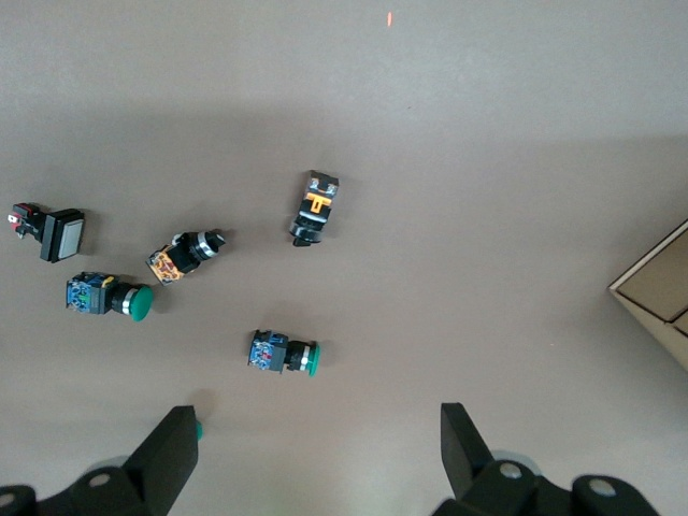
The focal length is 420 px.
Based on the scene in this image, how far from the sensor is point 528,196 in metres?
0.44

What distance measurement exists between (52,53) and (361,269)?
1.175 ft

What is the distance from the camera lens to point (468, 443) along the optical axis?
0.389 feet

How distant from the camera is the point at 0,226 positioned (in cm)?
42.8

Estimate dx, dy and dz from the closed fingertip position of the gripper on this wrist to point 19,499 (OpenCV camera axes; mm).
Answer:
(-64, -5, -68)

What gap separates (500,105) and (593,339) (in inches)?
12.27

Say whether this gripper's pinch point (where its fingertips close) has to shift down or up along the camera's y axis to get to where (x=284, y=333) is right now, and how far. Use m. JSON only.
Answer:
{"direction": "down", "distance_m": 0.027}

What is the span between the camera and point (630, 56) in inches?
15.63

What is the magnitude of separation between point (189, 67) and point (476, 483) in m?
0.41

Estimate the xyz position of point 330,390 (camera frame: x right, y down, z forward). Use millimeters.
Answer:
(-20, 164, 522)

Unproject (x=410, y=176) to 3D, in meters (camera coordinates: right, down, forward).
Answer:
(0.065, -0.085, 0.429)

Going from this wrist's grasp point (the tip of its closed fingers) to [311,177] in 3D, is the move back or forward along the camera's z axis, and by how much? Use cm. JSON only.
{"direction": "forward", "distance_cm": 24.0}

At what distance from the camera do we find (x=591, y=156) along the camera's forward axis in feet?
1.41

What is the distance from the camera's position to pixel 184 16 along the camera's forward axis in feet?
1.21

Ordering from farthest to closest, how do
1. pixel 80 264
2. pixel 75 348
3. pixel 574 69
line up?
pixel 75 348
pixel 80 264
pixel 574 69

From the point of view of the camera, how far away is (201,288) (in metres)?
0.46

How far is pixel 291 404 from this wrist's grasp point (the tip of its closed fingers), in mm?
388

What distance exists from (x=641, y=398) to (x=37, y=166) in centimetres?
76.5

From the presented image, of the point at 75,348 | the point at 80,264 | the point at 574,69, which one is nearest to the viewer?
the point at 574,69

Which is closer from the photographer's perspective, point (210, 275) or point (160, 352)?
point (210, 275)

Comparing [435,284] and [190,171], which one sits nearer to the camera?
[190,171]

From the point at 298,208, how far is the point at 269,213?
0.102 ft

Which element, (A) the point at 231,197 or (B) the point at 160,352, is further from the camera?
(B) the point at 160,352

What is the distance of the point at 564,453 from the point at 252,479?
43.7 centimetres

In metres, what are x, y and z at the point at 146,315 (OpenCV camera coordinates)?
(-0.228, 0.064, 0.472)

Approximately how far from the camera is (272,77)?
39.0 centimetres

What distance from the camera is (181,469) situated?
135 millimetres
